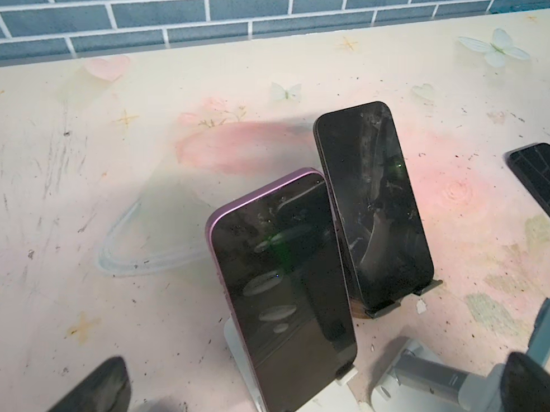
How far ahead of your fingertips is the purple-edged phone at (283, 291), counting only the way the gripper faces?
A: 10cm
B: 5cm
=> A
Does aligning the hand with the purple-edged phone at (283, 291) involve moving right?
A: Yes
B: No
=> B
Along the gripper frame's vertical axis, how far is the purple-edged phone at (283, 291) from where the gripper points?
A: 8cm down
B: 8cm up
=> A
